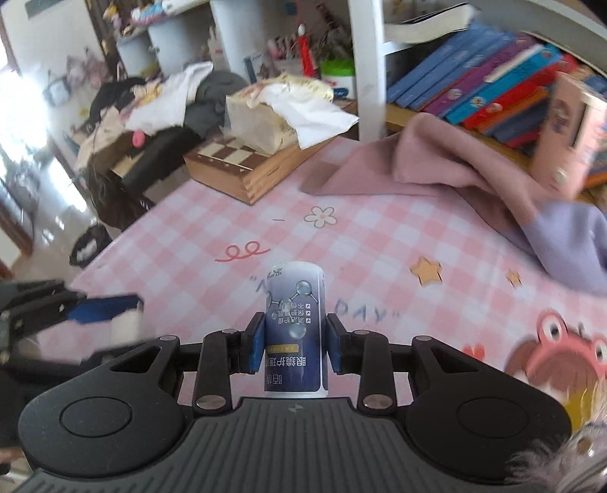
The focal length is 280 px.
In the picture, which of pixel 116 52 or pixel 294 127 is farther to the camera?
pixel 116 52

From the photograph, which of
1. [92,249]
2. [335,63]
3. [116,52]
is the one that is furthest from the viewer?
[116,52]

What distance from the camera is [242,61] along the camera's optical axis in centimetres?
60.3

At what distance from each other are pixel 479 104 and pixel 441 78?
72 millimetres

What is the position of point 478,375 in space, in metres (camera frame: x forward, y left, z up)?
(0.058, -0.049, -0.033)

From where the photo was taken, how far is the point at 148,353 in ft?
0.255

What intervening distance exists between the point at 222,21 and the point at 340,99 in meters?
0.374

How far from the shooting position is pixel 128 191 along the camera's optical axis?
490mm

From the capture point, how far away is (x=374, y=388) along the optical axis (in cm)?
6.2

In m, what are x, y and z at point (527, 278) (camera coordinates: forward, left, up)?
(0.240, -0.265, -0.029)

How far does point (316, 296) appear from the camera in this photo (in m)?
0.130

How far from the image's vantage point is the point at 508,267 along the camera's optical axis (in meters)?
0.254

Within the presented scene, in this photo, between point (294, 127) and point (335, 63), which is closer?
point (294, 127)

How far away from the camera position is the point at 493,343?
210mm

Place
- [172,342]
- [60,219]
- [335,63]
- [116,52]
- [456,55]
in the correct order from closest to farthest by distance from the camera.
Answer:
[172,342]
[456,55]
[335,63]
[116,52]
[60,219]

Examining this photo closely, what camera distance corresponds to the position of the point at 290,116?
27.0 cm

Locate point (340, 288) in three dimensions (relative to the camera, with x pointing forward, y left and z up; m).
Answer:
(0.277, -0.046, -0.035)

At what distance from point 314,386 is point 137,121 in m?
0.659

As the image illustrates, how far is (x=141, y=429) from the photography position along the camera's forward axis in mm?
43

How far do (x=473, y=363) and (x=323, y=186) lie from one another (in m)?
0.308

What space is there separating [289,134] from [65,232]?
216.6 cm

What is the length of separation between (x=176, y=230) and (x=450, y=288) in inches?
13.64

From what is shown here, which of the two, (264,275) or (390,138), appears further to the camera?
(390,138)
